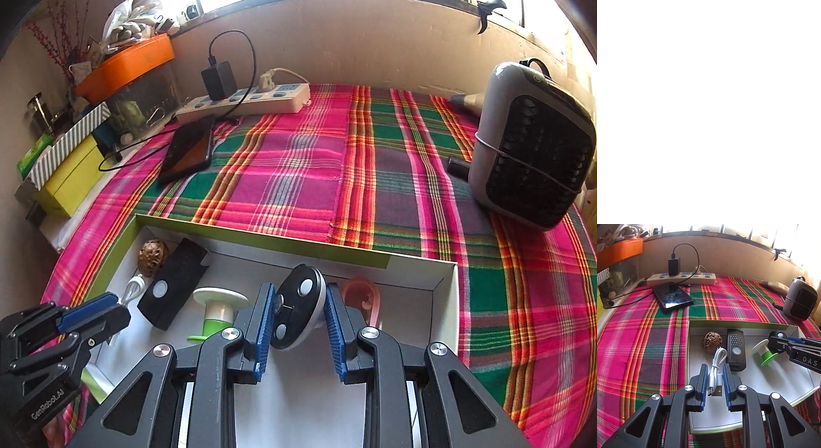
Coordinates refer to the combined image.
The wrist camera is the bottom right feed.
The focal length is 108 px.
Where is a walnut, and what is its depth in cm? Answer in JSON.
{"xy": [711, 341], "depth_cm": 14.9}
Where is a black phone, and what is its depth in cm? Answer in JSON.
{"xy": [673, 297], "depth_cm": 24.0}
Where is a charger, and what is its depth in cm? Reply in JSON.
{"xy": [674, 266], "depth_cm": 29.0}
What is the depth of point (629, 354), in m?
0.139
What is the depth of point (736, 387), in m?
0.079
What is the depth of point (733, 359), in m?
0.136
